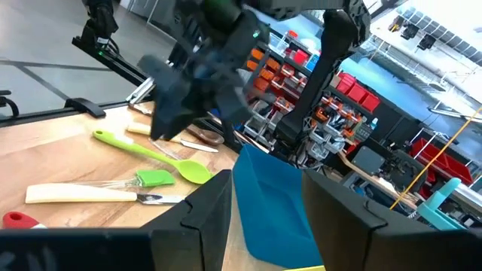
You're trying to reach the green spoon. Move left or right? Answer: Left.
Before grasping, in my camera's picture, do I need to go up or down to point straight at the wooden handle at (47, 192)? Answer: Down.
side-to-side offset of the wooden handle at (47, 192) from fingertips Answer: 21 cm to the left.
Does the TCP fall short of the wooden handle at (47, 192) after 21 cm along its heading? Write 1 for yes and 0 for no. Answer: 0
